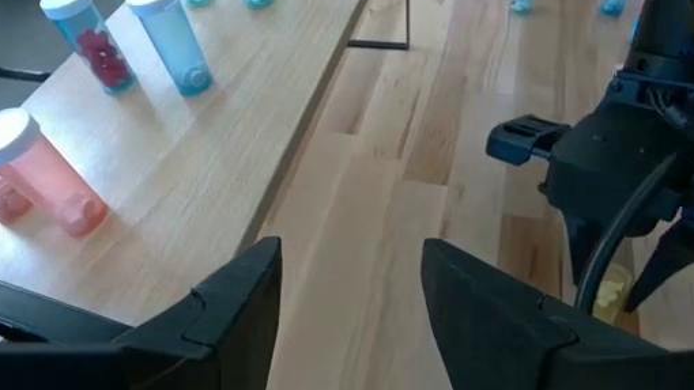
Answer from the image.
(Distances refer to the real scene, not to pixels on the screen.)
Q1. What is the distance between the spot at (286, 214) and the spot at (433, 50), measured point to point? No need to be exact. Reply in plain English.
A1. 25cm or so.

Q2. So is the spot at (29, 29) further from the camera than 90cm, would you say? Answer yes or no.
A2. yes

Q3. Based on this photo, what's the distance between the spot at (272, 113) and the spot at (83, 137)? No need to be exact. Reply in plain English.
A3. Roughly 11cm.

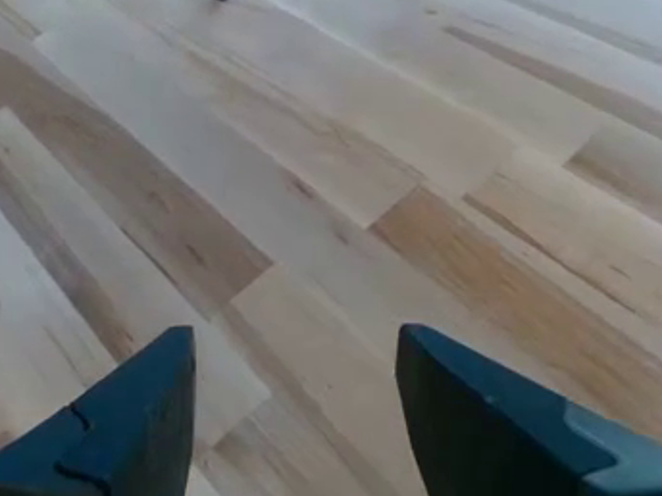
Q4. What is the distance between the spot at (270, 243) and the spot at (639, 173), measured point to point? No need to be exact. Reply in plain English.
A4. 18cm or so.

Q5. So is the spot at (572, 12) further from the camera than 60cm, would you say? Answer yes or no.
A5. no

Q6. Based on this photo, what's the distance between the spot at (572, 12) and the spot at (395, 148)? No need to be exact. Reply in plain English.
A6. Roughly 14cm.

